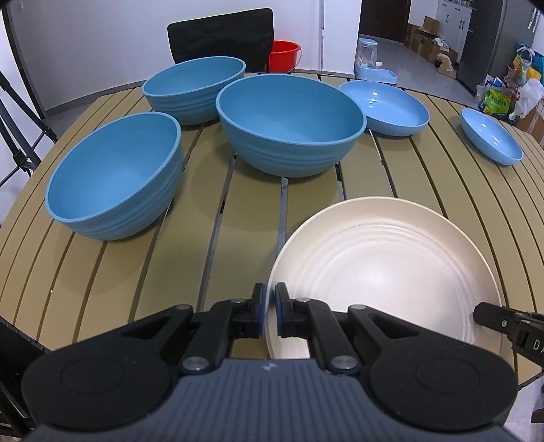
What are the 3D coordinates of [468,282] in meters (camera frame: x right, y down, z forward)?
(0.164, 0.045, 0.167)

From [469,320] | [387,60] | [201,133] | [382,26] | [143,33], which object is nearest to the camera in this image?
[469,320]

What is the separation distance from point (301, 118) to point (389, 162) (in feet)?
0.41

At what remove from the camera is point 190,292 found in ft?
0.64

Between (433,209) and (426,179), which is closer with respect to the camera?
(433,209)

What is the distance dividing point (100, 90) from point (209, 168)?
7.322ft

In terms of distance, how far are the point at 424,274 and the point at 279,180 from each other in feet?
0.56

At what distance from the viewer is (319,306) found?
9.9cm

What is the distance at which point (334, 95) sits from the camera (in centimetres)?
26.5

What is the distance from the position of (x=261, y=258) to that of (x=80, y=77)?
247.3 centimetres

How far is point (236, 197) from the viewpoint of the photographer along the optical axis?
10.02 inches

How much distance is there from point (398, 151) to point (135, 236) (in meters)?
0.33

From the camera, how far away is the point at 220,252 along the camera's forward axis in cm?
21.8

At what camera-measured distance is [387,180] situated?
0.27 m

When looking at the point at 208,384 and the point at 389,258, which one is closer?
the point at 208,384

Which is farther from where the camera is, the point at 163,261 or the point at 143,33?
the point at 143,33

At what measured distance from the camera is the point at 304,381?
2.08 inches

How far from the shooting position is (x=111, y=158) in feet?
0.82

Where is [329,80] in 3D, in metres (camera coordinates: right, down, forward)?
(0.106, -0.288, 0.427)

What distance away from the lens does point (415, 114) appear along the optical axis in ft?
1.07

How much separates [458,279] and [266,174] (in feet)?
0.72

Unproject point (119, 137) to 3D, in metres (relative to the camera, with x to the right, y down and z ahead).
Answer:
(-0.181, -0.106, 0.243)

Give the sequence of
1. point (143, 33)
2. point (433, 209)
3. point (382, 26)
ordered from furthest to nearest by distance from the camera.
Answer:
point (382, 26)
point (143, 33)
point (433, 209)
